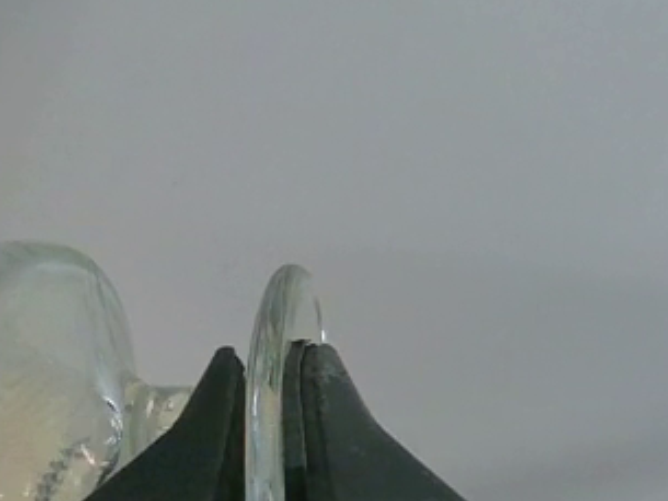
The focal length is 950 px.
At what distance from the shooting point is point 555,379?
0.757m

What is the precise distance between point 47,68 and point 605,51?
0.999 feet

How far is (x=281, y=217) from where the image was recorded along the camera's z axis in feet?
1.977

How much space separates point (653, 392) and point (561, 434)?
0.086 m

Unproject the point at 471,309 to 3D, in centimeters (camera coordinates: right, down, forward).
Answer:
(9.7, 4.2, 68.4)

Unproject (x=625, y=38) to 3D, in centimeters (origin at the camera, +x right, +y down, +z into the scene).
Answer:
(15.6, -11.5, 51.9)

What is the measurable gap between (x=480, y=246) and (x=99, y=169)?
0.829 feet

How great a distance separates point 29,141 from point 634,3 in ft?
1.125

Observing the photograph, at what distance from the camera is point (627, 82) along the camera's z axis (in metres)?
0.541

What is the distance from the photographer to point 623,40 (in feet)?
1.706

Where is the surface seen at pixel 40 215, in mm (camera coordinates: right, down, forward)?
(-185, -22, 584)

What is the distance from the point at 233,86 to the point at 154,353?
9.90 inches

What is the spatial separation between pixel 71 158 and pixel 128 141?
0.037 m

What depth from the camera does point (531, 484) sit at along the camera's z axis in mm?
878

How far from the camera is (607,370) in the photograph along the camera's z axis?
75.1 cm

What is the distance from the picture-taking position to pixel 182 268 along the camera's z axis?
0.631 m

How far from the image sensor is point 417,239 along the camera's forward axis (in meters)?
0.626

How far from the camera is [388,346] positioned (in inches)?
27.95
